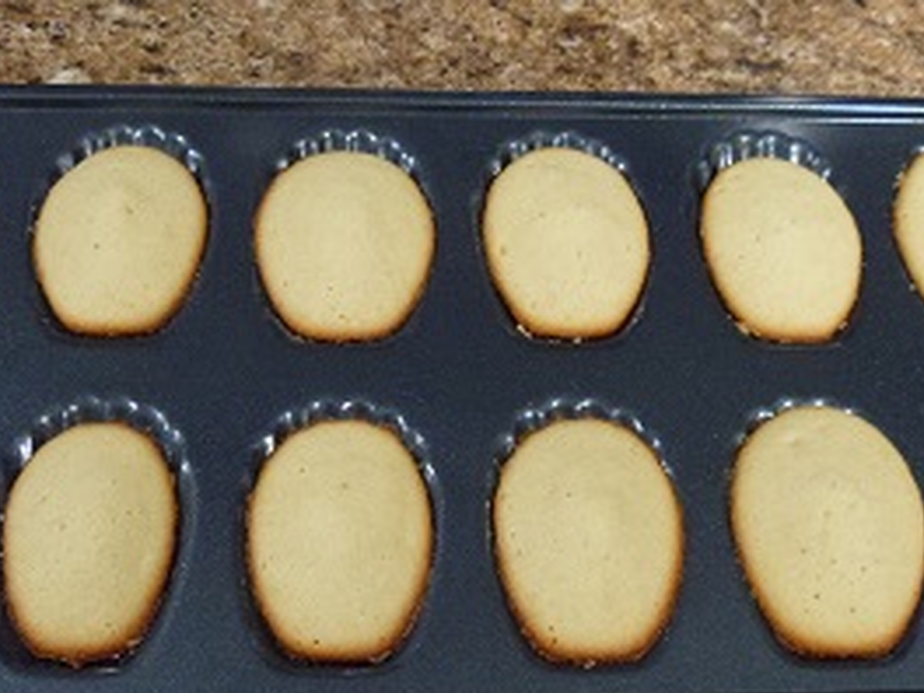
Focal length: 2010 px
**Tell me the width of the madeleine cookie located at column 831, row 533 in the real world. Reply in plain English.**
Edge to edge, the madeleine cookie located at column 831, row 533 spans 46 mm.

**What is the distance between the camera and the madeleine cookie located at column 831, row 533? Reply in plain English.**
Relative to the camera, the madeleine cookie located at column 831, row 533 sits at a depth of 481 mm.

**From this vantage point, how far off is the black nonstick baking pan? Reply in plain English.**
From where the picture was taken, the black nonstick baking pan is about 493 mm away.

